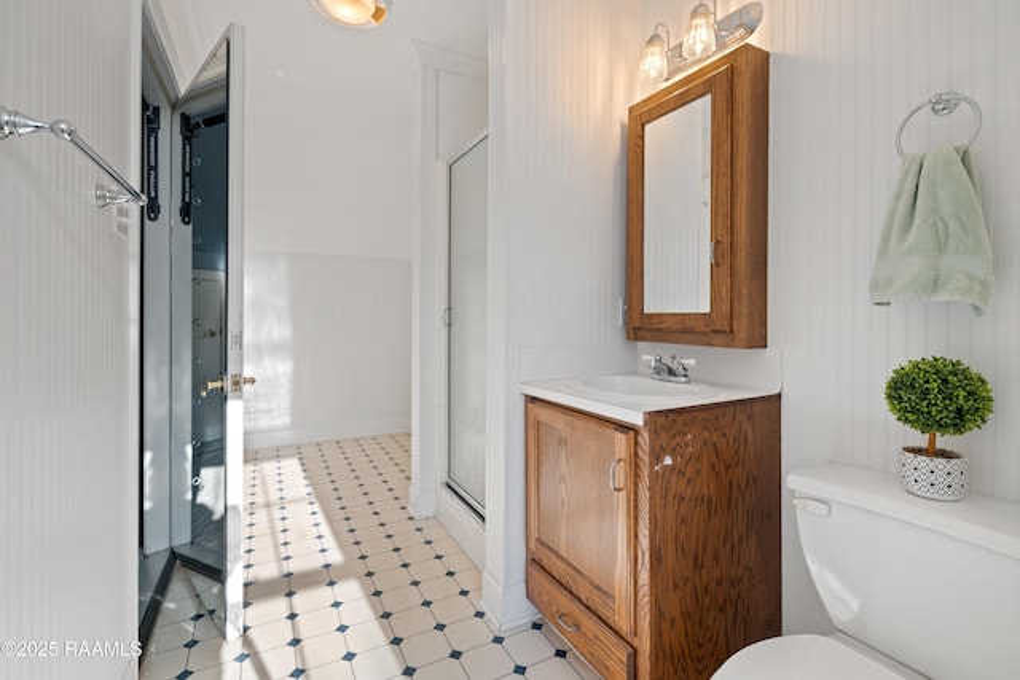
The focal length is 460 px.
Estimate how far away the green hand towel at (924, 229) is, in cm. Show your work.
Edge pixels: (934, 149), (934, 302)
Real span ≈ 35.3 cm
Span in the image = 302 − 149 = 153 px
Distance = focal length × real span / span in the image = 460 × 35.3 / 153 = 106.1 cm
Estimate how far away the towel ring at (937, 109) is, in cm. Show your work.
Edge pixels: (896, 130), (982, 116)
Real span ≈ 21.2 cm
Span in the image = √((982 − 896)² + (130 − 116)²) = 87 px
Distance = focal length × real span / span in the image = 460 × 21.2 / 87 = 112.1 cm
